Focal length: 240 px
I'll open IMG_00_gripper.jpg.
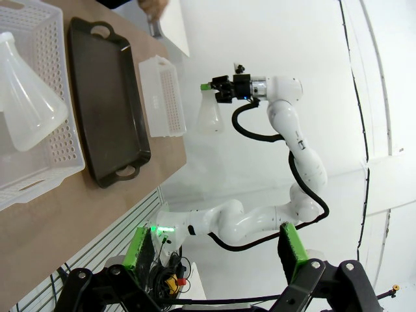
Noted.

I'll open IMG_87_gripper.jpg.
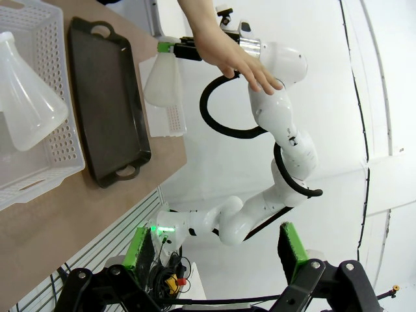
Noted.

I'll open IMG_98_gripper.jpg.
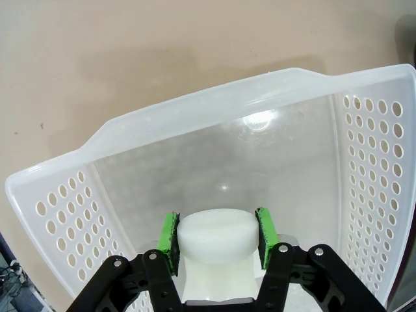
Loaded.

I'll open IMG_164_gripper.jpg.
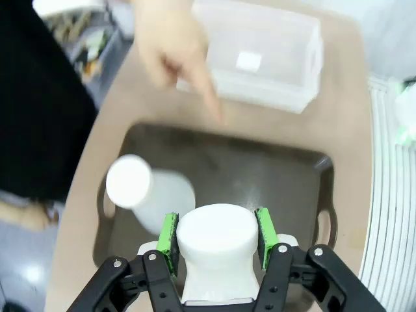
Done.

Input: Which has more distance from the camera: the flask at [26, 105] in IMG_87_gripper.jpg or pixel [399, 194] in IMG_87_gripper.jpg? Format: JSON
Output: {"result": "pixel [399, 194] in IMG_87_gripper.jpg"}
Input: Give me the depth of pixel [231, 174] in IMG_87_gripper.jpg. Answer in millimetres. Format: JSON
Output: {"result_mm": 1820}
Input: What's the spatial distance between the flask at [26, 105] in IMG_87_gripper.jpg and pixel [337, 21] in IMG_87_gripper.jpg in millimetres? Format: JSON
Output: {"result_mm": 1899}
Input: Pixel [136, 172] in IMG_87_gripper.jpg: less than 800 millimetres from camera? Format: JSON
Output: {"result": true}
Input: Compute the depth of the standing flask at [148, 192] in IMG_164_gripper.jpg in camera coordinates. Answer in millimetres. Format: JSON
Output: {"result_mm": 243}
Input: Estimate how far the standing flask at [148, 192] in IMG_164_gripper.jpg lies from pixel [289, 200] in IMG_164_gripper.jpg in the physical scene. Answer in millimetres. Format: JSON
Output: {"result_mm": 257}
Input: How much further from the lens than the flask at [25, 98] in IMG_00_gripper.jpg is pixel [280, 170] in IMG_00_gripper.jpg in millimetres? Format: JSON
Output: {"result_mm": 1467}
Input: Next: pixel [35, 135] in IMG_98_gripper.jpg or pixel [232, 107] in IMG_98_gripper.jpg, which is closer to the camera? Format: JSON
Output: {"result": "pixel [232, 107] in IMG_98_gripper.jpg"}
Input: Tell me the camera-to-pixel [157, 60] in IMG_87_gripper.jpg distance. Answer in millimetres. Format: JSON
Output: {"result_mm": 514}
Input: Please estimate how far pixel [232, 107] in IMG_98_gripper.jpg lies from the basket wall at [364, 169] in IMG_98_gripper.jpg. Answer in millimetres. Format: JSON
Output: {"result_mm": 120}
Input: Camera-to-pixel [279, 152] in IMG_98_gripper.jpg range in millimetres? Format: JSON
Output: {"result_mm": 162}
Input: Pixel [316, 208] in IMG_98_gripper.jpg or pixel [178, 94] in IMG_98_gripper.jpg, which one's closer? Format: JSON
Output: {"result": "pixel [178, 94] in IMG_98_gripper.jpg"}
